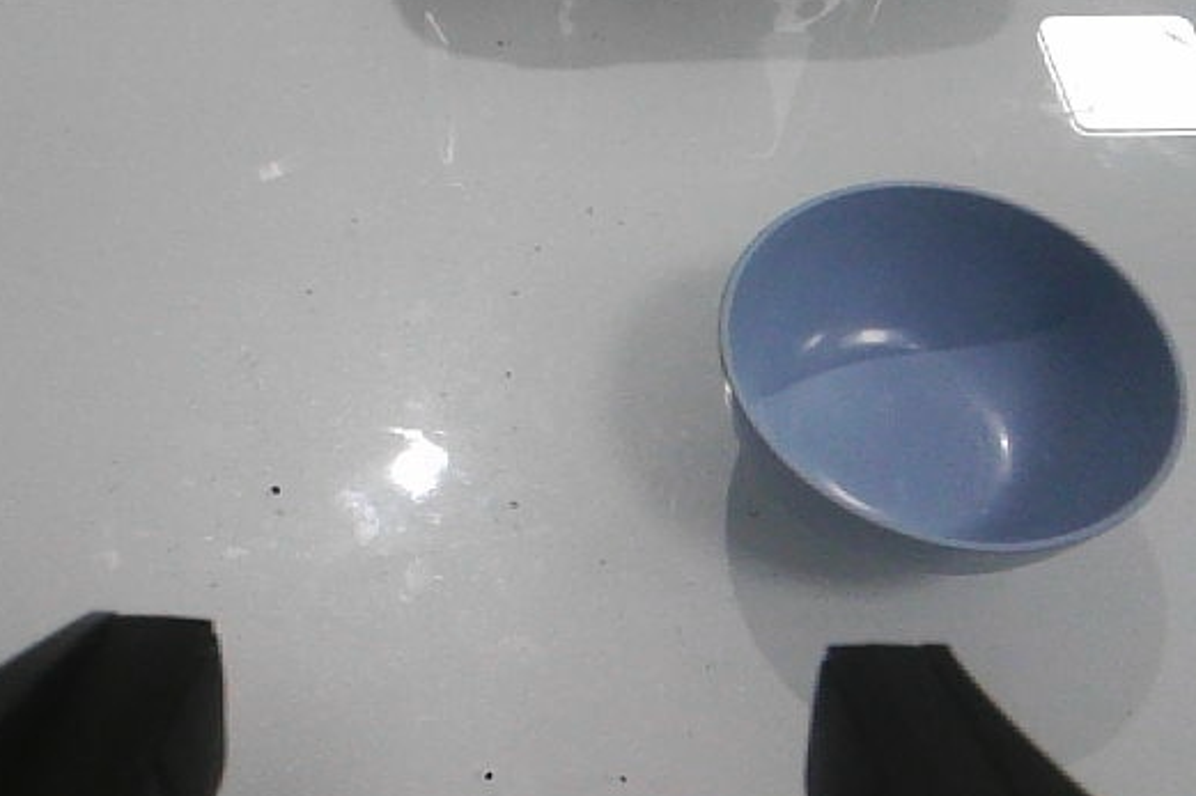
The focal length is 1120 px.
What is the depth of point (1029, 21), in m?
0.501
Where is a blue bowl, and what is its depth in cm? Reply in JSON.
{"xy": [944, 361], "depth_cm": 39.1}
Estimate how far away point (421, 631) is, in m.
0.341
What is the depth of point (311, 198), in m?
0.436
